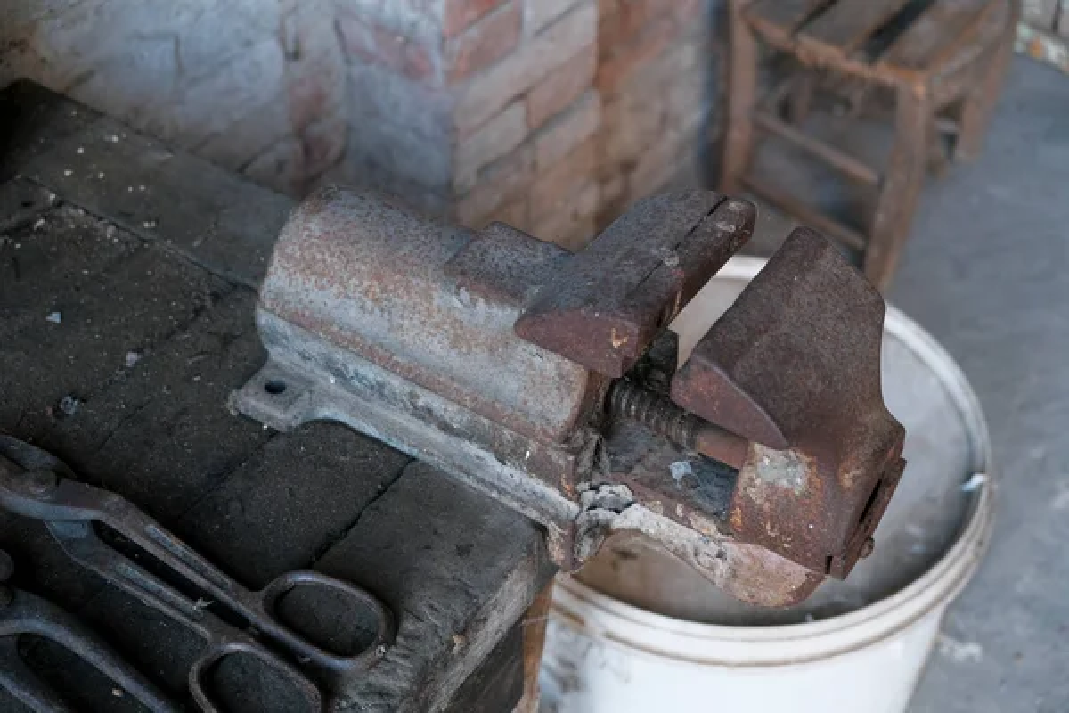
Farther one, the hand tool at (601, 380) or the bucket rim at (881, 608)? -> The bucket rim
